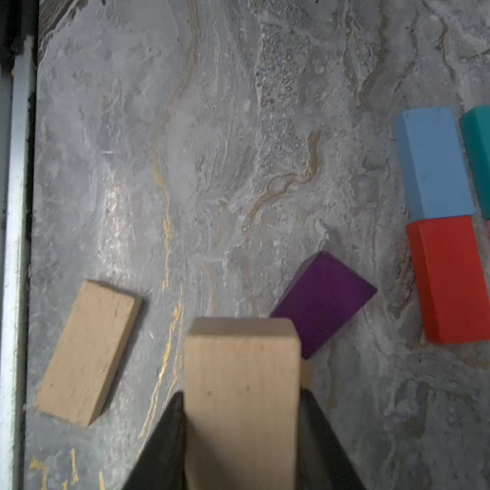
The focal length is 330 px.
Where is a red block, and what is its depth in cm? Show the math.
Pixel: (447, 264)
Endpoints: (417, 287), (483, 275)
Size in the image = √((483 - 417)² + (287 - 275)²) = 67 px
Actual size ≈ 3.3 cm
Depth = focal length · actual size / size in the image = 330 · 3.3 / 67 = 16.3 cm
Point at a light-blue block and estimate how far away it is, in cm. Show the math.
Pixel: (424, 129)
Endpoints: (422, 108), (443, 217)
Size in the image = √((443 - 422)² + (217 - 108)²) = 111 px
Actual size ≈ 5.9 cm
Depth = focal length · actual size / size in the image = 330 · 5.9 / 111 = 17.5 cm
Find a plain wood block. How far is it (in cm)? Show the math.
Pixel: (83, 365)
Endpoints: (58, 343), (117, 365)
Size in the image = √((117 - 58)² + (365 - 343)²) = 63 px
Actual size ≈ 3.1 cm
Depth = focal length · actual size / size in the image = 330 · 3.1 / 63 = 16.2 cm
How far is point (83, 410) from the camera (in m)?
0.155
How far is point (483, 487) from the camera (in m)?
0.167
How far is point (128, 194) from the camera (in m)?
0.188
